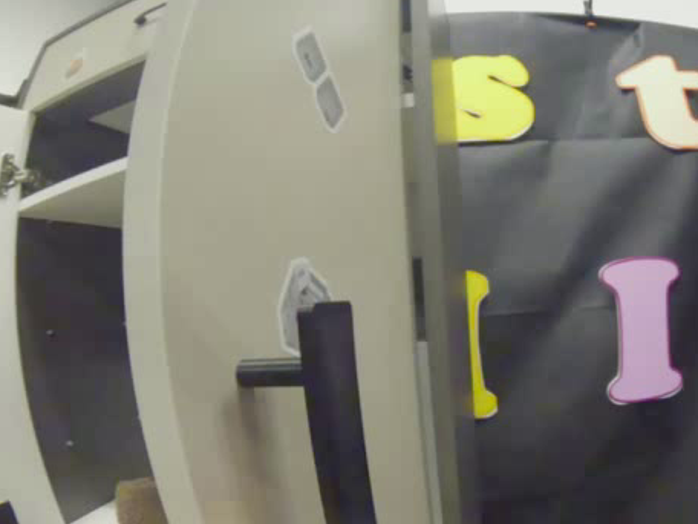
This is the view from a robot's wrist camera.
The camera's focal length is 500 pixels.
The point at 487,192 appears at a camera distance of 89cm.
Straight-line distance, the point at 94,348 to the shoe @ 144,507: 29cm.
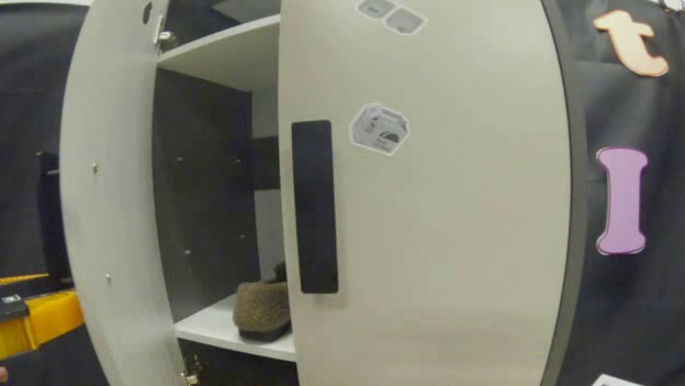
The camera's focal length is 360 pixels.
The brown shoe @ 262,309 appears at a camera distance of 42cm.
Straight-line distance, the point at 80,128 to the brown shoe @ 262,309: 36cm.
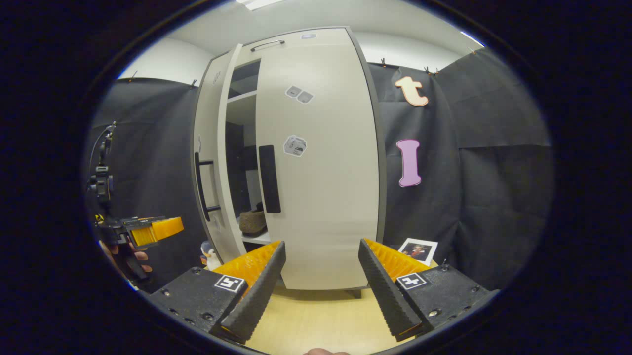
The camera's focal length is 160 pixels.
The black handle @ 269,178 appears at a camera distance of 31cm.
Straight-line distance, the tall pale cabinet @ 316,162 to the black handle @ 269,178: 10cm.
